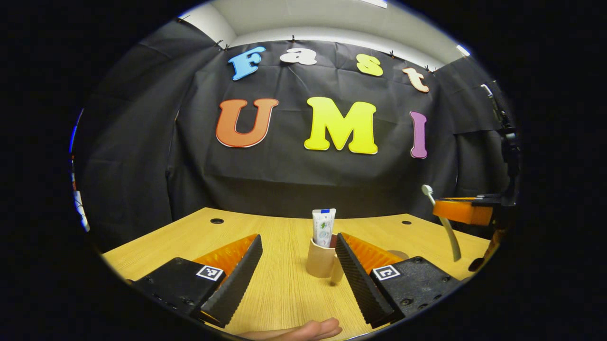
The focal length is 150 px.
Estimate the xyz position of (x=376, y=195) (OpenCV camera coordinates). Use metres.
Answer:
(0.385, 0.134, 0.708)

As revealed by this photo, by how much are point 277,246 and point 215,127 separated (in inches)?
27.92

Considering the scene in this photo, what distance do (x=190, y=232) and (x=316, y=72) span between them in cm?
105.4

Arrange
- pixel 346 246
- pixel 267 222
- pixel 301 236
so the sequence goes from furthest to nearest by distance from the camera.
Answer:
pixel 267 222 → pixel 301 236 → pixel 346 246

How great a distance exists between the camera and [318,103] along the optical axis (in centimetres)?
69.2

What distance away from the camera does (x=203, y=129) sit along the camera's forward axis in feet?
2.173

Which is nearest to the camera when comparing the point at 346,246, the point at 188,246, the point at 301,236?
the point at 346,246

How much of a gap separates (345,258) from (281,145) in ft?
2.083

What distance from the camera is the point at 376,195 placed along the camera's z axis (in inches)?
27.88

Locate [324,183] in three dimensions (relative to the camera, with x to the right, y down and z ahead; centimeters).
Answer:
(10.5, 5.5, 68.3)

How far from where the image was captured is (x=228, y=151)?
673mm

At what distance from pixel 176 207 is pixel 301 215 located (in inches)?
28.36

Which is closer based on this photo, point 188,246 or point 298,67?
point 188,246

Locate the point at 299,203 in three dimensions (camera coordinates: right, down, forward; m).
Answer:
(-0.010, 0.161, 0.691)

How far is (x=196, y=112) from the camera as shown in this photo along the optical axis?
64.8 centimetres

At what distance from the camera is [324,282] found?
23.7 cm

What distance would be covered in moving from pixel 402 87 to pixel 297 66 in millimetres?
722

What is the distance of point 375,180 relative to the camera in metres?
0.691

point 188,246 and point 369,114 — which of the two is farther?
point 369,114

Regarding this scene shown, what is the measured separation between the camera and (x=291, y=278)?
246 mm

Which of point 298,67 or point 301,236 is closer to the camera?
point 301,236

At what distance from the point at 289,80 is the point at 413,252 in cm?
105.6

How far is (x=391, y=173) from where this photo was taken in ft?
2.284
